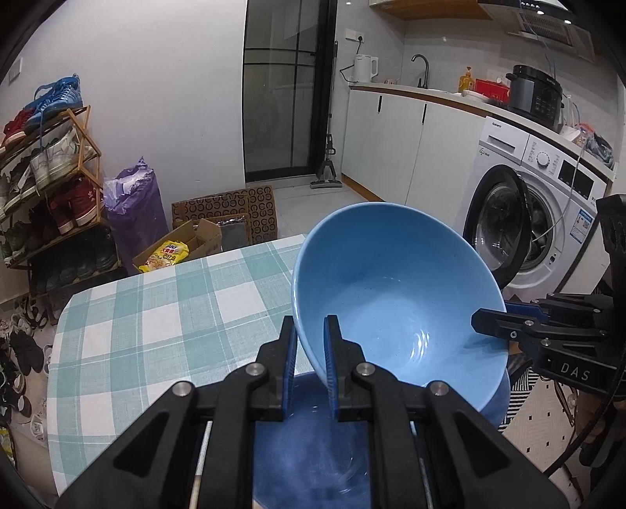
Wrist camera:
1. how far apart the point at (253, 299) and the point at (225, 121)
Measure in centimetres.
Approximately 83.9 centimetres.
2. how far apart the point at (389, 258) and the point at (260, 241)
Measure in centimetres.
Approximately 101.3 centimetres.
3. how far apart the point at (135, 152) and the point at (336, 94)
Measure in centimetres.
Approximately 147.4 centimetres.
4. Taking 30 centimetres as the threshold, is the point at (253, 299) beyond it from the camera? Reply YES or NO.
YES
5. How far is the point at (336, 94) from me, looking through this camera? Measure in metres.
1.532 metres or so.
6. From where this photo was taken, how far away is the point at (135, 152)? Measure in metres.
It's about 0.733 metres away.
